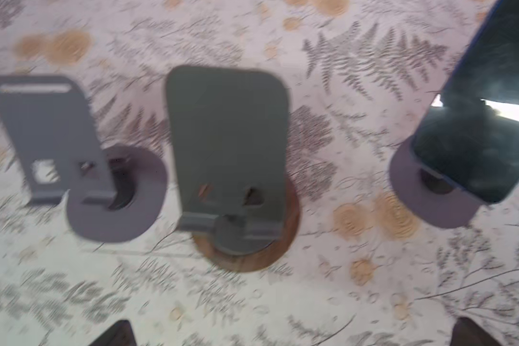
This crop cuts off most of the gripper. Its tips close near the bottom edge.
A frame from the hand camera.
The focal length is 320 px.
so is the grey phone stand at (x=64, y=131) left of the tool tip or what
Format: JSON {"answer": true}
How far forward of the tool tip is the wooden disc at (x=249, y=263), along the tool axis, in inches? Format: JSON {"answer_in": 5.1}
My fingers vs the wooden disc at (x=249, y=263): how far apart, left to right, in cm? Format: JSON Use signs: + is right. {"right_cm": -3.2}
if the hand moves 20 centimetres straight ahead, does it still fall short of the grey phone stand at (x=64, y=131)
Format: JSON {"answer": false}
